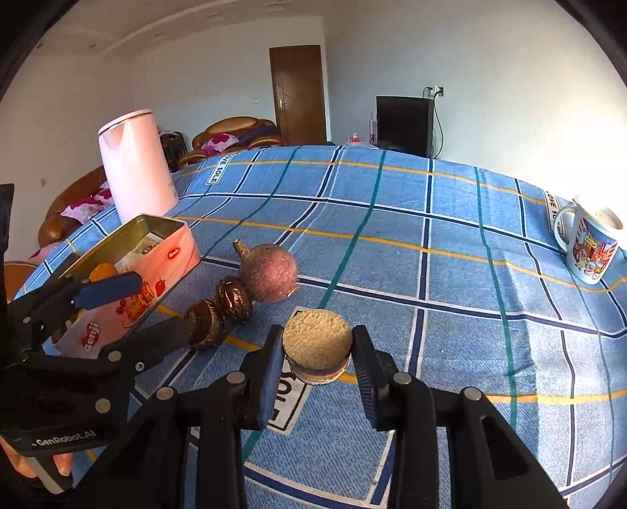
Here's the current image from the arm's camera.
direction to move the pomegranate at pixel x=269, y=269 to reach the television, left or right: right
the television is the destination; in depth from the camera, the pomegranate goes farther
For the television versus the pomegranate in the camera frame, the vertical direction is up.
